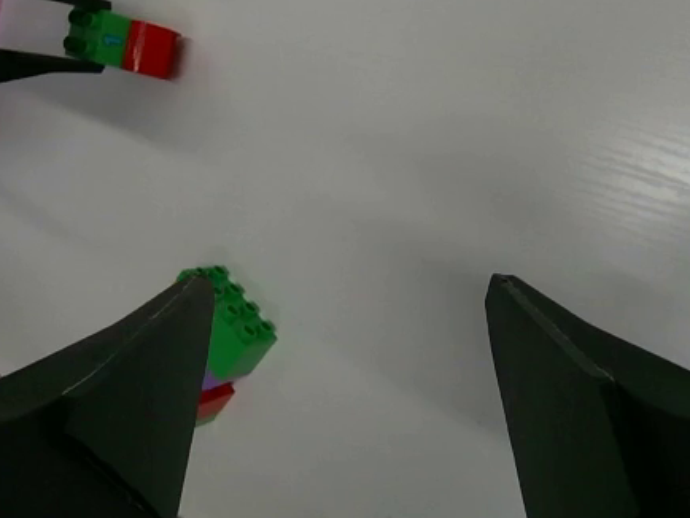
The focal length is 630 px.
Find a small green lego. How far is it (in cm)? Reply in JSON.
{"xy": [99, 34], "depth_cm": 37.0}
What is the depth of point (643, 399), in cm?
7.5
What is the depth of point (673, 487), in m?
0.064
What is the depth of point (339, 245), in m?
0.358
